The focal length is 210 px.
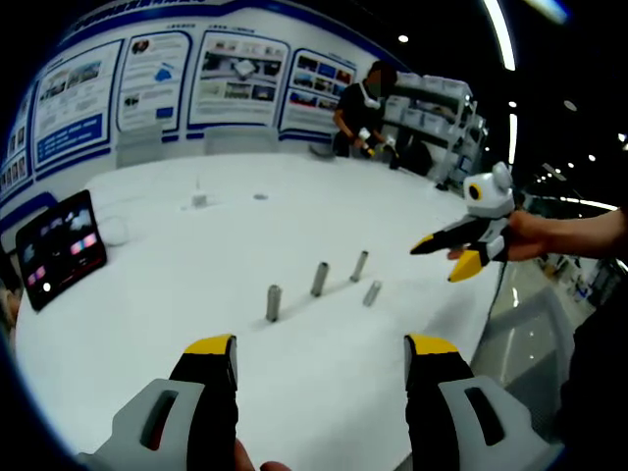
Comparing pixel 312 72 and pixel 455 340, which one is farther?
pixel 312 72

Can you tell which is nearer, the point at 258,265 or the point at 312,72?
the point at 258,265

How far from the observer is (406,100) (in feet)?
8.00

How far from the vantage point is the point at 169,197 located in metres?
0.45

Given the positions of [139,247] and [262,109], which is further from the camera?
[262,109]

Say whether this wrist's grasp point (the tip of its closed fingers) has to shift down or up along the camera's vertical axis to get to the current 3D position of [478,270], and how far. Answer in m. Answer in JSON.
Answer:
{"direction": "up", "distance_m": 0.026}

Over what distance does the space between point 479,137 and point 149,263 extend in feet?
12.61

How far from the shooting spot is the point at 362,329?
261 millimetres

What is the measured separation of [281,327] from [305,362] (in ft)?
0.18

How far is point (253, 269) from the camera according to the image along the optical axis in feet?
1.04

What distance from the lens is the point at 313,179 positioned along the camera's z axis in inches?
30.82

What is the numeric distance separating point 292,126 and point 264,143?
1377 mm

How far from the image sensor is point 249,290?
27.9 centimetres

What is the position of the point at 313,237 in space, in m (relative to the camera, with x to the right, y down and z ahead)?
(-0.008, -0.005, 0.427)

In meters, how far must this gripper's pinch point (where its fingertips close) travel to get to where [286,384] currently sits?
0.12

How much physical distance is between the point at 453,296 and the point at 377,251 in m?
0.20

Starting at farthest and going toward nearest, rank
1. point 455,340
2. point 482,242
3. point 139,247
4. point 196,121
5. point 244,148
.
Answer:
point 196,121 → point 244,148 → point 139,247 → point 455,340 → point 482,242

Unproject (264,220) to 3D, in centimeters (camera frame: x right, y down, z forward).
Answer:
(-11.7, -4.4, 44.9)

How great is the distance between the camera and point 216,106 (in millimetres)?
1535

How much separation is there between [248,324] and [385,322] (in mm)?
189

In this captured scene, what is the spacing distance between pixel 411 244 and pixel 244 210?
42.1 cm

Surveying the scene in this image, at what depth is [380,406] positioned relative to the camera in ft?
0.55

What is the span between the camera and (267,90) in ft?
5.65

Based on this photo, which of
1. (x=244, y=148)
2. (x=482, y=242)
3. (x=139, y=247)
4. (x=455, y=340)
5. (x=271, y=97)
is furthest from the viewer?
(x=271, y=97)

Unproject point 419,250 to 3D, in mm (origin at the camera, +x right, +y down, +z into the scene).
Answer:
(167, 17, 312)

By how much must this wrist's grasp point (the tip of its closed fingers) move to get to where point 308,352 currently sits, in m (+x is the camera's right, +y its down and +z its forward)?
(-0.014, 0.073, 0.103)

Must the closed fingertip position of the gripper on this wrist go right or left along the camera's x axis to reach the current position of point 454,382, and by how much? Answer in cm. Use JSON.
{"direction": "right", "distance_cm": 5.0}
